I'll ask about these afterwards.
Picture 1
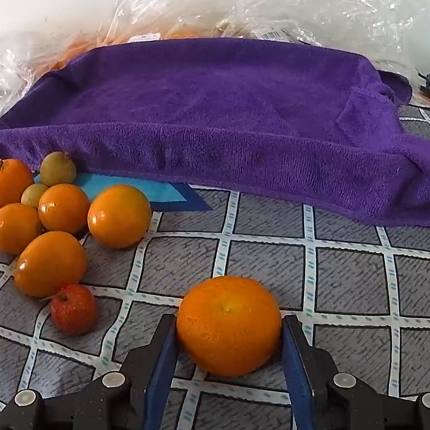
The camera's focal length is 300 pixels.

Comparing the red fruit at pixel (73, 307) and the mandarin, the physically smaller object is the red fruit.
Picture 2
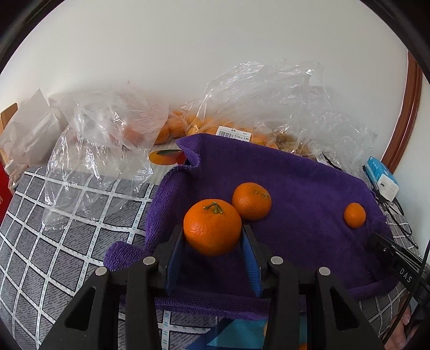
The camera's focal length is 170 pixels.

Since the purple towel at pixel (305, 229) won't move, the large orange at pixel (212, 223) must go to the right in the image to meet it.
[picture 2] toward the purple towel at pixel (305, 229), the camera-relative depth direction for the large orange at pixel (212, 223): farther
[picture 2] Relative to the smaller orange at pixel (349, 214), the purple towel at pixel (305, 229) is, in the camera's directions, 0.09 m to the left, 0.01 m down and 0.01 m back.
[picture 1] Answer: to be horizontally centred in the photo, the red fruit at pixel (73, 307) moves right.
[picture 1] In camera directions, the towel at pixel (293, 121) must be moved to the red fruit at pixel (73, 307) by 0.12 m to the left, 0.12 m down and 0.10 m back.
